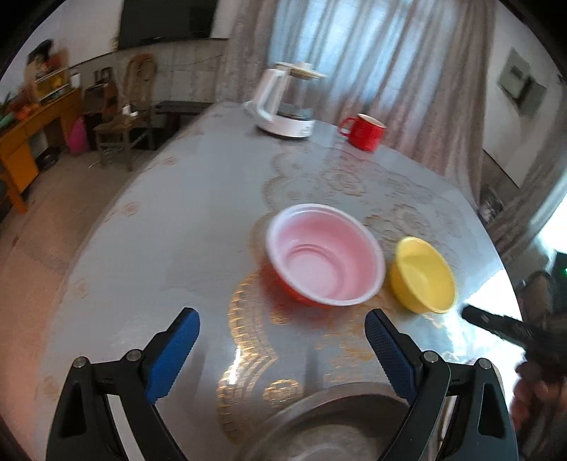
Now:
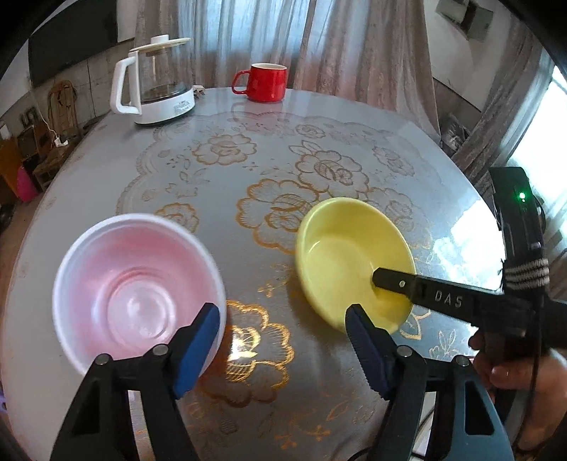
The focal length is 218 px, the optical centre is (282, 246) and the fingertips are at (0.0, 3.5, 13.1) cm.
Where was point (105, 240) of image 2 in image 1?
[303, 216]
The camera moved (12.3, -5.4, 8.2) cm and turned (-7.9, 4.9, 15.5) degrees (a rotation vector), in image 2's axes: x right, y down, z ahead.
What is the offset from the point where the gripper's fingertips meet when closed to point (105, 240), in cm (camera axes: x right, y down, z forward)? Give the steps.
Match in image 1: (303, 216)
Lens distortion: too large to triangulate
Depth ≈ 12.4 cm
Right of the camera ≈ -13.3 cm
Down from the camera ≈ -0.5 cm
From the fingertips = (right, down, depth) − fingertips = (-13.3, -0.5, 12.4) − (0.0, 3.5, 13.1) = (-13.3, -4.0, -0.7) cm
Between the fingers? no
